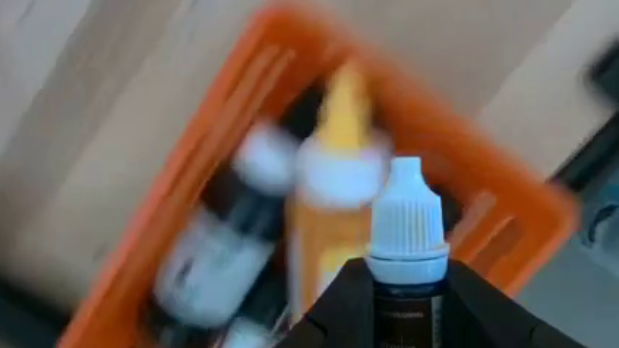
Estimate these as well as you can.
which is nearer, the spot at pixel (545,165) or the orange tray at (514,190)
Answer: The orange tray at (514,190)
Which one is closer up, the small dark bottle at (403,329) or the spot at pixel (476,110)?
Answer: The small dark bottle at (403,329)
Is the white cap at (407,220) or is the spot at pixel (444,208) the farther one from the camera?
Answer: The spot at pixel (444,208)
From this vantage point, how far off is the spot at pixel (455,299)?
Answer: Approx. 82 mm
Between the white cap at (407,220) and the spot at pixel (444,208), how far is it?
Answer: Approx. 77 mm
